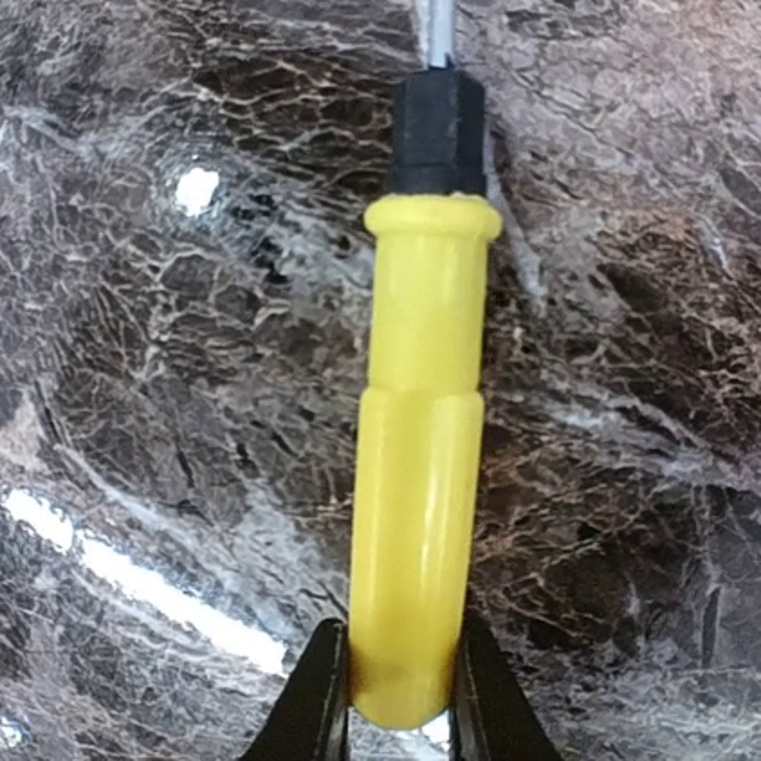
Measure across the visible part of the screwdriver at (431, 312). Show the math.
True size ≈ 1.4 cm
Edges: (373, 310), (481, 315)
Size in the image = sqrt((481 - 373)^2 + (315 - 310)^2) = 108 px
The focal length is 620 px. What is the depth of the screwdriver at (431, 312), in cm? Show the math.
Depth = focal length * true size / size in the image = 620 * 1.4 / 108 = 8.0 cm
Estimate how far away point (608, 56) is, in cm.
9.2
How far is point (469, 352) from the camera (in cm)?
8.1
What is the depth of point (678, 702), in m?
0.093
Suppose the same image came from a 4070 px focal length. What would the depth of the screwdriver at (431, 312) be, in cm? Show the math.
Depth = focal length * true size / size in the image = 4070 * 1.4 / 108 = 52.8 cm
